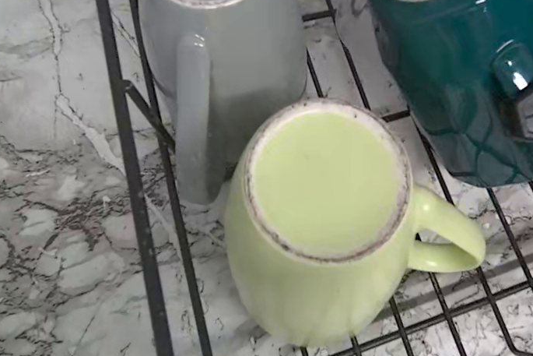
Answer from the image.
For the dark teal mug at x=468, y=30 to get to the pale yellow-green mug at x=327, y=206, it must be dragged across the image to the left.
Toward the pale yellow-green mug at x=327, y=206, the dark teal mug at x=468, y=30 must move in the image in this vertical direction: down.
